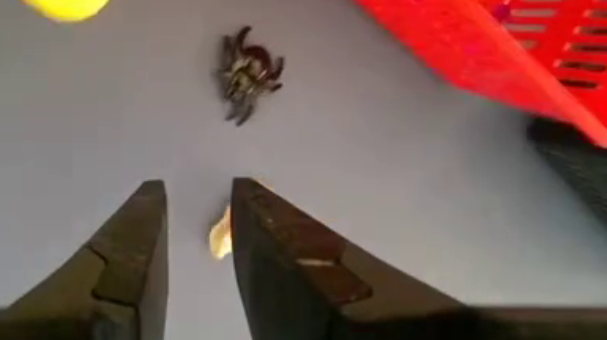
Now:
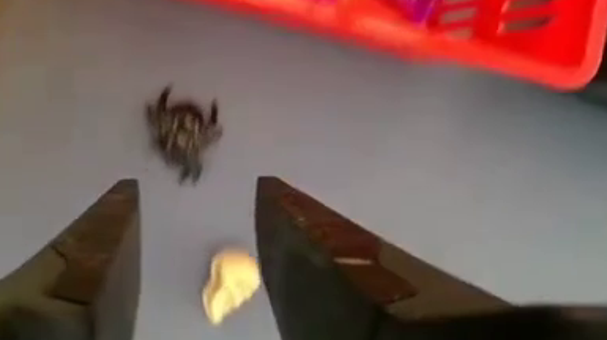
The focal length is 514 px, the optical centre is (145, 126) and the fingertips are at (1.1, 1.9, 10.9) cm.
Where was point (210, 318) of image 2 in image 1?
[207, 256]
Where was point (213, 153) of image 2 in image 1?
[265, 102]
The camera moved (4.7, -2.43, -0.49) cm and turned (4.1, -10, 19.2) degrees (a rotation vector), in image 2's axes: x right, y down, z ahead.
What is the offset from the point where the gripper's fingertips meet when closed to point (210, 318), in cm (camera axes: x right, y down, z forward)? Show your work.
Same point in image 1: (207, 256)
Lens distortion: small
With the camera's turn undone = (207, 256) rotated by (-4.1, 10, -19.2) degrees = (351, 257)
Disparity in x = 351 - 210 = 141 px
Pixels from centre = 351 - 145 = 206 px
Depth = (focal length × move right - pixels from centre × move ahead) / disparity = (514 × 4.7 - 206 × (-0.49)) / 141 = (2415.8 - (-100.94)) / 141 = 2516.74 / 141 = 17.8 cm
Right of the camera = (x - centre x) × depth / focal length = (210 - 145) × 17.8 / 514 = 2.3 cm
Down from the camera = (y - centre y) × depth / focal length = (318 - 126) × 17.8 / 514 = 6.6 cm
Offset = (right, down, depth) - fingertips = (2.3, 6.6, 17.8) - (1.1, 1.9, 10.9) = (1.2, 4.7, 6.9) cm
Would the fingertips close on that exact spot? no
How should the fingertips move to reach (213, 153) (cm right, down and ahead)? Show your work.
Same point in image 1: (265, 102)
Lens distortion: small
With the camera's turn undone = (265, 102) rotated by (-4.1, 10, -19.2) degrees = (353, 82)
Disparity in x = 353 - 213 = 140 px
Pixels from centre = 353 - 145 = 208 px
Depth = (focal length × move right - pixels from centre × move ahead) / disparity = (514 × 4.7 - 208 × (-0.49)) / 140 = (2415.8 - (-101.92)) / 140 = 2517.72 / 140 = 18.0 cm
Right of the camera = (x - centre x) × depth / focal length = (213 - 145) × 18.0 / 514 = 2.4 cm
Down from the camera = (y - centre y) × depth / focal length = (153 - 126) × 18.0 / 514 = 0.9 cm
Offset = (right, down, depth) - fingertips = (2.4, 0.9, 18.0) - (1.1, 1.9, 10.9) = (1.3, -1.0, 7.1) cm
Would the fingertips close on that exact spot? no
